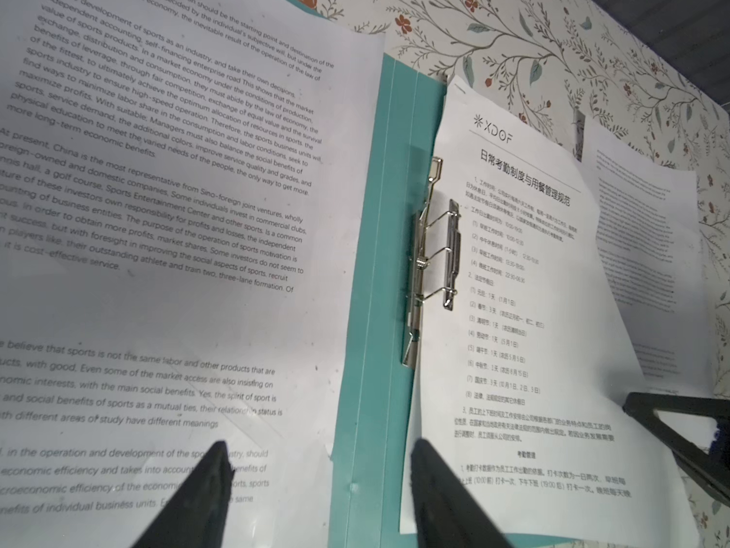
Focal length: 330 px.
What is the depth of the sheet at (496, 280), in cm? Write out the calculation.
True span ≈ 32.9 cm
Endpoints: (445, 112), (576, 538)
Apparent span = √((576 - 445)² + (538 - 112)²) = 446 px
Depth = focal length · true span / apparent span = 330 · 32.9 / 446 = 24.3 cm
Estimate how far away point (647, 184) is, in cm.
38.4
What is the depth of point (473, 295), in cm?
24.1
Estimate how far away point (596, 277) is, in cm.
31.1
